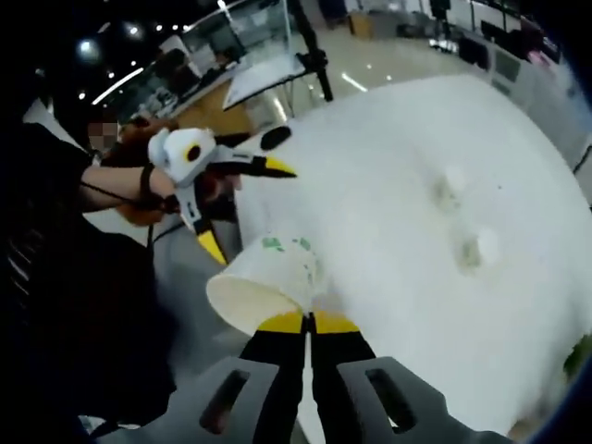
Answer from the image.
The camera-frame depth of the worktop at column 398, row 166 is 376 mm.
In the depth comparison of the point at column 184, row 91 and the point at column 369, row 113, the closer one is the point at column 369, row 113.
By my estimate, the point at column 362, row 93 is 532 mm from the camera.
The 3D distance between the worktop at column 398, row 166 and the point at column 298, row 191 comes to 225 mm.
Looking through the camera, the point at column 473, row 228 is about 274 mm away.
